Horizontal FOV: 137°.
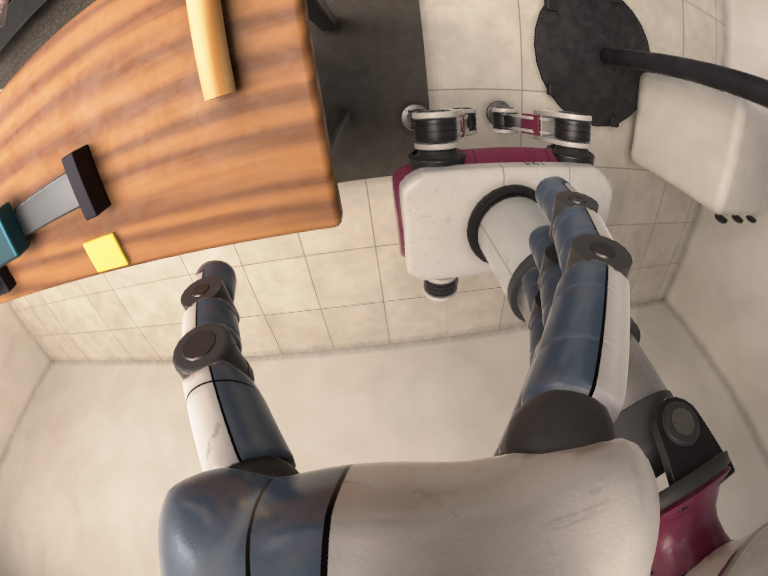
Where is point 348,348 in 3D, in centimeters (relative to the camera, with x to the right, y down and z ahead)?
(-19.0, 32.4, 169.5)

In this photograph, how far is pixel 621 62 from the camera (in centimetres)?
68.6

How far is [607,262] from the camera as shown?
0.06m

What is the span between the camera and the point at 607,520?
2.2 cm

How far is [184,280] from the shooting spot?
1361 mm

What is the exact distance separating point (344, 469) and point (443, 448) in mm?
1344

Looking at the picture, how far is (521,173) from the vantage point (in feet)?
1.91

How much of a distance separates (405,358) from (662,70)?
1623mm

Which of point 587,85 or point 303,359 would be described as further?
point 303,359

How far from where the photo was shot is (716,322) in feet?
3.73

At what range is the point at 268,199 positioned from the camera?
363 mm

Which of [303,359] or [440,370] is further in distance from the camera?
[303,359]

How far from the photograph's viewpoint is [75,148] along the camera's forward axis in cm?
27.3

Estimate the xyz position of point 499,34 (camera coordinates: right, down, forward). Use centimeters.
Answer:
(39.0, -85.6, 80.1)

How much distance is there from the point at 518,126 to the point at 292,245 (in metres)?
0.96

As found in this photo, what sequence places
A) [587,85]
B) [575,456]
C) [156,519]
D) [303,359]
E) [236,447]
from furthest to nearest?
[303,359] > [156,519] > [587,85] > [236,447] > [575,456]

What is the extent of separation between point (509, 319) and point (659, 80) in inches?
54.12

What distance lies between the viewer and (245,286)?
4.612 ft

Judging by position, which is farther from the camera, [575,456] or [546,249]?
[546,249]

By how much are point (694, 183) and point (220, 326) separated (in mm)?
1355

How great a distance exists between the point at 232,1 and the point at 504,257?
1.739 ft

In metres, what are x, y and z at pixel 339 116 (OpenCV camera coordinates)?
(-0.121, -0.468, 0.787)

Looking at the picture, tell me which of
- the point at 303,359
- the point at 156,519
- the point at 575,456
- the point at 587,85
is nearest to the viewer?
the point at 575,456
